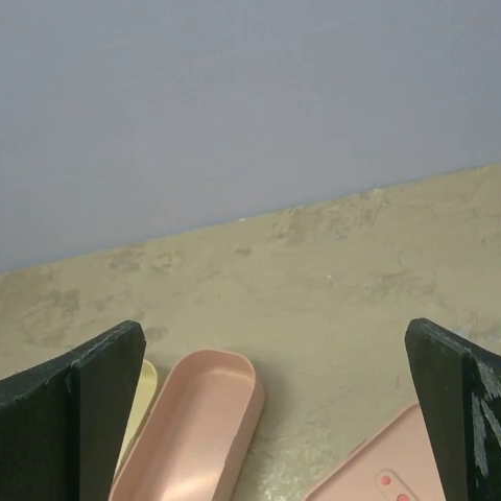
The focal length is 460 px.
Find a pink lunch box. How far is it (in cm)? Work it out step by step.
Position in the image: (195, 429)
Endpoints: (147, 417), (247, 453)
Size in pixels = √((247 − 147)² + (453 − 417)²) = 106 px
Real size ≈ 11.0 cm
Depth = focal length × real size / size in pixels = 460 × 11.0 / 106 = 47.7 cm
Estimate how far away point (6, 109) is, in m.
0.57
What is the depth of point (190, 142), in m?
0.60
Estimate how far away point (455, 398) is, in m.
0.11
